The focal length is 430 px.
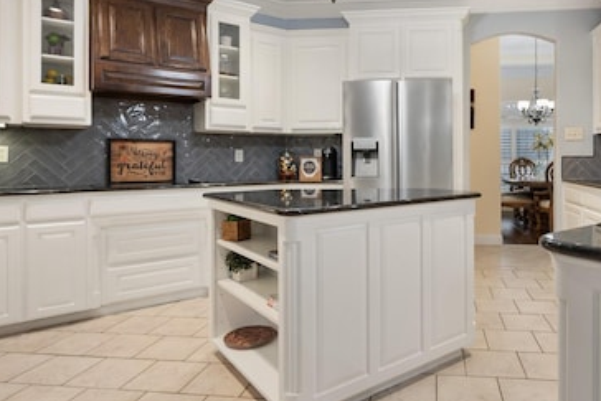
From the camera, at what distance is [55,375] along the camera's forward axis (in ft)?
8.42

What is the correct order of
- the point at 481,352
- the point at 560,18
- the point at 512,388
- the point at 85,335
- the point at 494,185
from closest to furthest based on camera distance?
the point at 512,388 < the point at 481,352 < the point at 85,335 < the point at 560,18 < the point at 494,185

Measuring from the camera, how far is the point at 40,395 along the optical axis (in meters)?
2.37

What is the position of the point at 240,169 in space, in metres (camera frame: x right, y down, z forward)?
(-0.54, -0.33, 4.46)

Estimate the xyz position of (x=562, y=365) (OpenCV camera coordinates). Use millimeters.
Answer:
(548, 347, 831)

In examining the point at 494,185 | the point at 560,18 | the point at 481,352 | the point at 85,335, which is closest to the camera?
the point at 481,352

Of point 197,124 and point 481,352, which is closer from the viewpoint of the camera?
point 481,352

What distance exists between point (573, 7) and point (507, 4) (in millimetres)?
630

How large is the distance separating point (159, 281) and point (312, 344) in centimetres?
204

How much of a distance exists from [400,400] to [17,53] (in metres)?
3.22

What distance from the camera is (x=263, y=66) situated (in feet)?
13.6

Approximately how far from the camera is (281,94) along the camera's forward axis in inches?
169

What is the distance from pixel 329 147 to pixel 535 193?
3.09m

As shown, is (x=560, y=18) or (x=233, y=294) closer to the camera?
(x=233, y=294)

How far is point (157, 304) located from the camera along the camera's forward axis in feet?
11.7

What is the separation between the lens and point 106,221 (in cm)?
331

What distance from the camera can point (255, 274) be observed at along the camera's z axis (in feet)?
7.88

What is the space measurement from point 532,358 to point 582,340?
1647 mm

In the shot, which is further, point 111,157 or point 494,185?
point 494,185

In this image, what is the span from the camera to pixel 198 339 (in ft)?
9.41

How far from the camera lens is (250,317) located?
2.60 m

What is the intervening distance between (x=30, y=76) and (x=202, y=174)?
4.76ft

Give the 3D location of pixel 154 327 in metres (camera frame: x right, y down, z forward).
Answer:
(-0.89, 0.80, 3.11)
